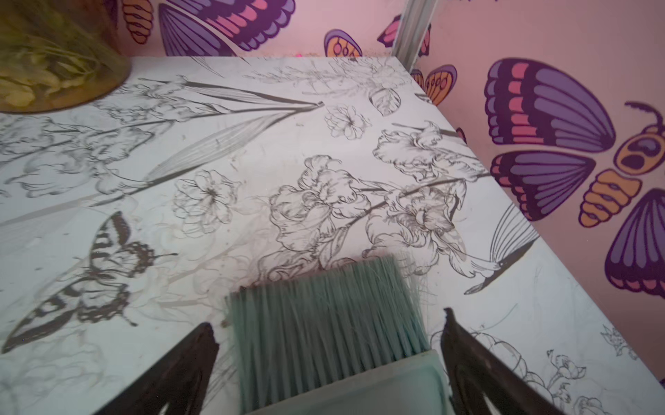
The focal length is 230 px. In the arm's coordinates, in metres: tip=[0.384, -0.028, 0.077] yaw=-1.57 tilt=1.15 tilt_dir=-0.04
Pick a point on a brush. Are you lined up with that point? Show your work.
Brush: pixel (324, 315)
Where the gripper would land, going straight down: (318, 358)
Gap right in the image ~ 0.003 m
Gap up in the image ~ 0.023 m
Image right, in the arm's axes = (cos(yaw), sin(yaw)) = (cos(-1.57), sin(-1.57)) = (0.001, -1.000)
Image up, in the arm's axes = (-sin(yaw), cos(yaw)) = (1.000, 0.001)
Move = gap right * image right + gap up * image up = 0.003 * (0.001, -1.000) + 0.023 * (1.000, 0.001) = (0.023, -0.003) m
New position = tip + move = (0.384, -0.028) + (0.023, -0.003) = (0.407, -0.031) m
Distance to move = sqrt(0.023**2 + (-0.003)**2) = 0.023 m
Lined up (within 0.02 m)? 0.023 >= 0.02, so no
